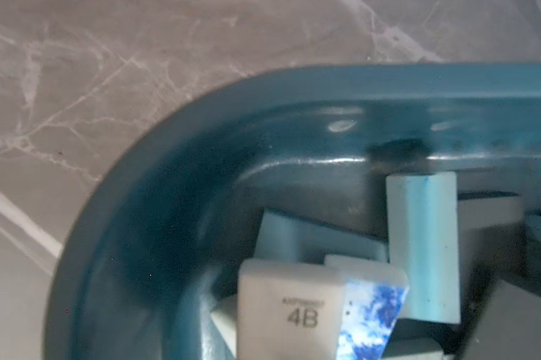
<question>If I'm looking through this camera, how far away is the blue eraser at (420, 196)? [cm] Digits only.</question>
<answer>11.0</answer>
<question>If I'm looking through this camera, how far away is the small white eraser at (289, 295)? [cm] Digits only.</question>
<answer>8.0</answer>
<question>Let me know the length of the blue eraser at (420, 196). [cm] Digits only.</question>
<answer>4.4</answer>
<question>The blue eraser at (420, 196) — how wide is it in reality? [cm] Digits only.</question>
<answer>2.1</answer>
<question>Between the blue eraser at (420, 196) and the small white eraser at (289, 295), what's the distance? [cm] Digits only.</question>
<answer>5.4</answer>
